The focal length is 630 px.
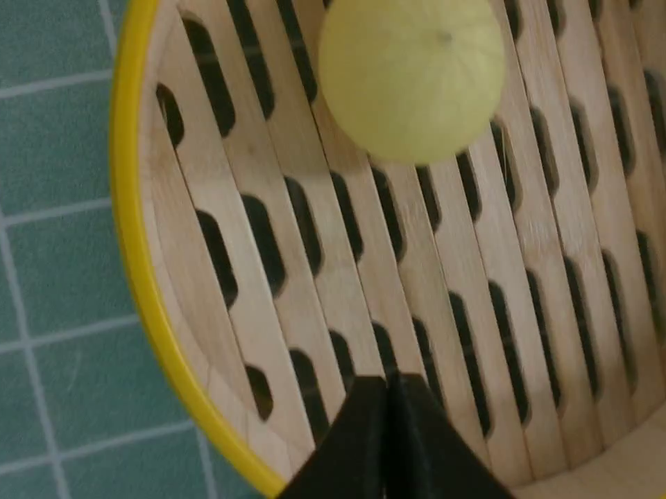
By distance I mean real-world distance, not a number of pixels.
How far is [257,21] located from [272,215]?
0.06 m

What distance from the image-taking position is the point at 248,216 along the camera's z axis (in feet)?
0.66

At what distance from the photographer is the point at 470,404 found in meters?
0.21

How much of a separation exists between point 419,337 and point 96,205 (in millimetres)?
118

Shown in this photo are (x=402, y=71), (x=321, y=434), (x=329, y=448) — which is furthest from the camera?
(x=321, y=434)

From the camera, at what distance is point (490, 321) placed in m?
0.21

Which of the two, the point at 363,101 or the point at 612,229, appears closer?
the point at 363,101

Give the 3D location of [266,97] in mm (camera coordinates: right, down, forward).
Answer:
(-21, -48, 198)

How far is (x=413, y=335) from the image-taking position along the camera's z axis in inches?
8.29

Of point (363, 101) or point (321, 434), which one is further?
point (321, 434)

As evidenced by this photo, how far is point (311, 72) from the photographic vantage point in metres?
0.20

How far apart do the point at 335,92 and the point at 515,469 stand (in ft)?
0.47

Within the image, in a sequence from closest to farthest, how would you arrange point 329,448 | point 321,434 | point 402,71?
point 329,448
point 402,71
point 321,434

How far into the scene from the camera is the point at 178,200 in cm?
19.0

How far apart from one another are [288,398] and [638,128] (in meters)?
0.15

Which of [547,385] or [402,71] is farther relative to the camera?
[547,385]

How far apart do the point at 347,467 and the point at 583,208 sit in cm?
16.2

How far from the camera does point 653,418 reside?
0.21 m

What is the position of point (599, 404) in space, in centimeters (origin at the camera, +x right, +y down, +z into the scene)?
(9.4, 5.5, 21.8)

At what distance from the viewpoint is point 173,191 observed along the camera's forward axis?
0.623 feet

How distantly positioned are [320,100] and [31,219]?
0.342 feet

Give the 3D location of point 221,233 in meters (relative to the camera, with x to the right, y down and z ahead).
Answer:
(-0.034, -0.005, 0.196)

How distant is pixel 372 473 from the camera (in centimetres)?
8.1
